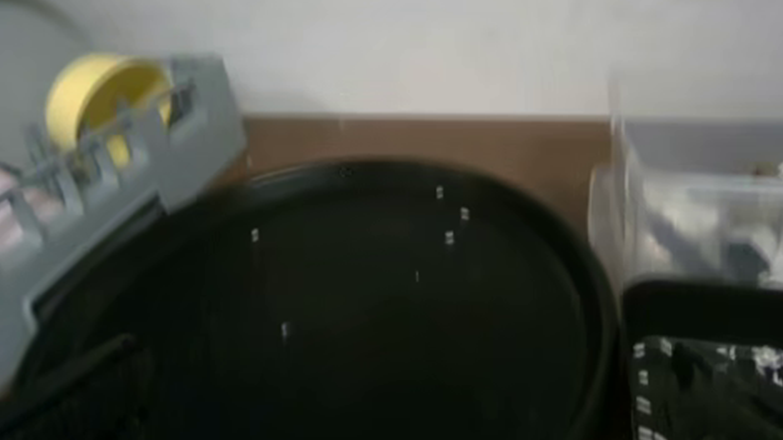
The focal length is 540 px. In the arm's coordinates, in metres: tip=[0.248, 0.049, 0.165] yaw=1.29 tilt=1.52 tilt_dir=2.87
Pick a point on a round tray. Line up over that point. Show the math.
Round tray: pixel (364, 304)
Going straight down, the gripper lands: below the image
Gap right in the image ≈ -0.044 m
Gap up in the image ≈ 0.210 m
Image right, in the arm's axes = (cos(yaw), sin(yaw)) = (cos(1.29), sin(1.29)) = (0.277, 0.961)
Image up, in the arm's axes = (-sin(yaw), cos(yaw)) = (-0.961, 0.277)
Move = gap right * image right + gap up * image up = -0.044 * (0.277, 0.961) + 0.210 * (-0.961, 0.277) = (-0.214, 0.016) m
Target = tip + move = (0.248, 0.049) + (-0.214, 0.016) = (0.034, 0.065) m
Distance to move = sqrt((-0.214)^2 + 0.016^2) = 0.215 m
Lined up before moving (within 0.02 m)? 0.215 >= 0.02, so no
